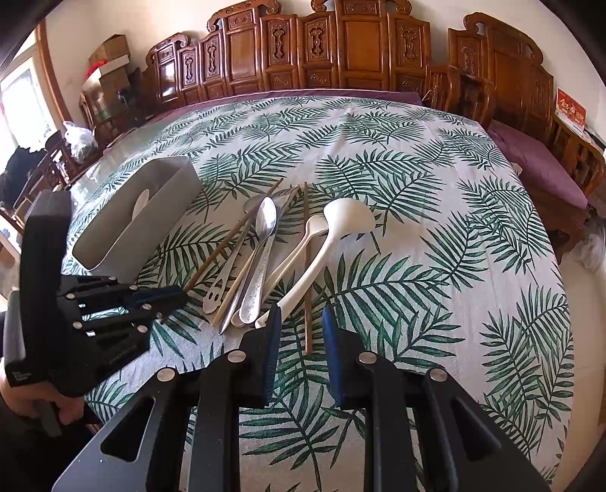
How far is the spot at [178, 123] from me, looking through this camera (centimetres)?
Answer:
About 60.0 centimetres from the camera.
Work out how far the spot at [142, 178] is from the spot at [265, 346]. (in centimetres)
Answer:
My estimate is 37.1 centimetres.
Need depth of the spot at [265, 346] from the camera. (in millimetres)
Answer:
Approximately 85 millimetres.
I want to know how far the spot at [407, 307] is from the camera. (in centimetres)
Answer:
About 17.7 centimetres.
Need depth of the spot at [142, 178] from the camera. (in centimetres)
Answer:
That's 30.6 centimetres.
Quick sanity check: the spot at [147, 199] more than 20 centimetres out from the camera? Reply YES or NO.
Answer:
YES
